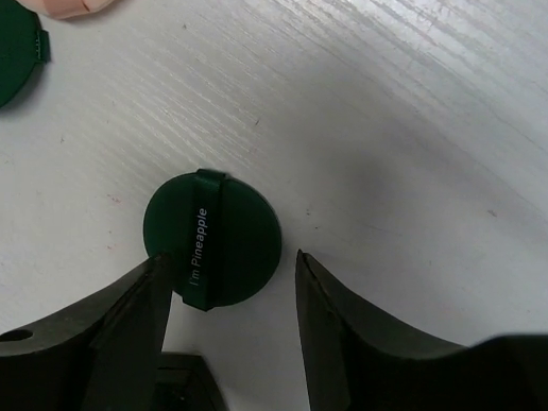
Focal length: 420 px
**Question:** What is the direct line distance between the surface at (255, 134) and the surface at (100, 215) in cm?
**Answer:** 7.0 centimeters

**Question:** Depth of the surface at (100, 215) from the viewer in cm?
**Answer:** 15.9 centimeters

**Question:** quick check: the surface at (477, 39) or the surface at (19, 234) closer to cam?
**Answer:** the surface at (477, 39)

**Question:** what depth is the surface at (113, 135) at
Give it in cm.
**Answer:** 14.7 centimeters

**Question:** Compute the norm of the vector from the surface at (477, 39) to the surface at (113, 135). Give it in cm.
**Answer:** 12.0 centimeters

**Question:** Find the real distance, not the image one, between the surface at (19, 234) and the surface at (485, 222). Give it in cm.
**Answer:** 17.9 centimeters

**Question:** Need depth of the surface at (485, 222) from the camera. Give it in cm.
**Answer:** 13.9 centimeters

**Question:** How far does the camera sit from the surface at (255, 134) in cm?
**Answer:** 14.0 centimeters

